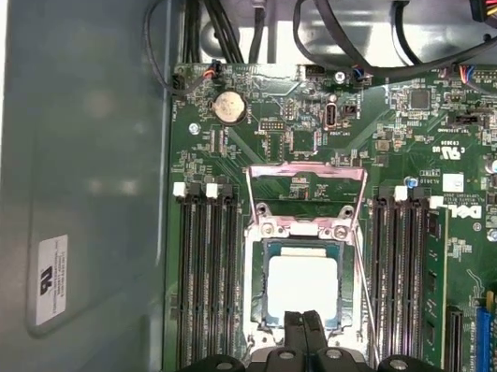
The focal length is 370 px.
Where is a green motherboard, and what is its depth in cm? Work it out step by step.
Pixel: (411, 166)
Opposite edges: (370, 361), (380, 79)
Size in pixels = √((380 − 370)² + (361 − 79)²) = 282 px
Physical size ≈ 18.2 cm
Distance from the camera = focal length × physical size ÷ size in pixels = 370 × 18.2 ÷ 282 = 23.9 cm
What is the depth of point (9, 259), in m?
0.115
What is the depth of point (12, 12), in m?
0.111
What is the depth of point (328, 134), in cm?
24.1
